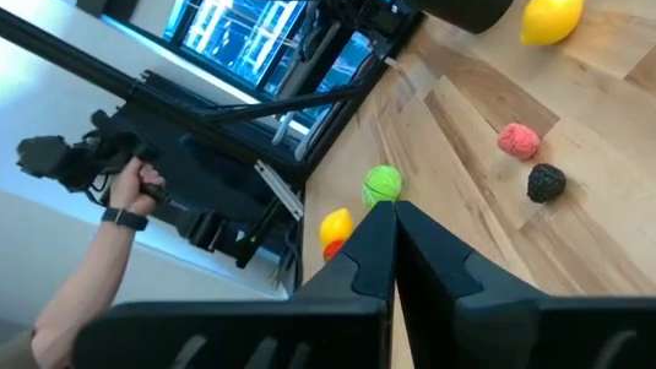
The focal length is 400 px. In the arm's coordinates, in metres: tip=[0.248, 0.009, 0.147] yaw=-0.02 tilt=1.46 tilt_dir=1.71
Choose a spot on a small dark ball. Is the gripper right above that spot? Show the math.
Small dark ball: pixel (546, 184)
Going straight down, the gripper lands: below the image
Error right in the image ≈ -0.006 m
Error up in the image ≈ 0.130 m
Image right, in the arm's axes = (cos(yaw), sin(yaw)) = (cos(-0.02), sin(-0.02)) = (1.000, -0.020)
Image up, in the arm's axes = (-sin(yaw), cos(yaw)) = (0.020, 1.000)
Move = error right * image right + error up * image up = -0.006 * (1.000, -0.020) + 0.130 * (0.020, 1.000) = (-0.003, 0.130) m
Goal = tip + move = (0.248, 0.009) + (-0.003, 0.130) = (0.245, 0.139) m
Length of the move = sqrt((-0.003)^2 + 0.130^2) = 0.130 m
Lined up (within 0.02 m)? 0.130 >= 0.02, so no
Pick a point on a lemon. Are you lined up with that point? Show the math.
Lemon: pixel (554, 7)
Going straight down, the gripper lands: below the image
Error right in the image ≈ 0.088 m
Error up in the image ≈ 0.267 m
Image right, in the arm's axes = (cos(yaw), sin(yaw)) = (cos(-0.02), sin(-0.02)) = (1.000, -0.020)
Image up, in the arm's axes = (-sin(yaw), cos(yaw)) = (0.020, 1.000)
Move = error right * image right + error up * image up = 0.088 * (1.000, -0.020) + 0.267 * (0.020, 1.000) = (0.093, 0.265) m
Goal = tip + move = (0.248, 0.009) + (0.093, 0.265) = (0.341, 0.274) m
Length of the move = sqrt(0.093^2 + 0.265^2) = 0.281 m
Lined up (within 0.02 m)? 0.281 >= 0.02, so no
